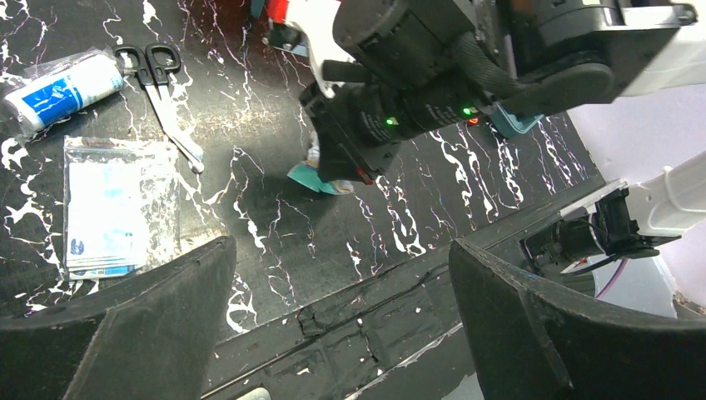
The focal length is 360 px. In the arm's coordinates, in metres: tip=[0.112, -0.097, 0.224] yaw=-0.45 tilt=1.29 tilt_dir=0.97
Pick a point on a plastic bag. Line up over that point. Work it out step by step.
Plastic bag: at (109, 204)
Spot straight below the gripper: (233, 298)
Error right in the picture ≈ -0.113 m
Error up in the picture ≈ 0.070 m
Picture right, in the arm's axes = (cos(yaw), sin(yaw)) = (cos(-0.45), sin(-0.45)) = (0.900, -0.435)
Picture up, in the arm's axes = (-sin(yaw), cos(yaw)) = (0.435, 0.900)
Move = error right × picture right + error up × picture up = -0.113 × (0.900, -0.435) + 0.070 × (0.435, 0.900) = (-0.071, 0.112) m
Target = tip + move = (0.112, -0.097) + (-0.071, 0.112) = (0.041, 0.015) m
Distance to move = √((-0.071)² + 0.112²) = 0.133 m
Lined up to begin with (within 0.02 m)? 0.133 ≥ 0.02, so no
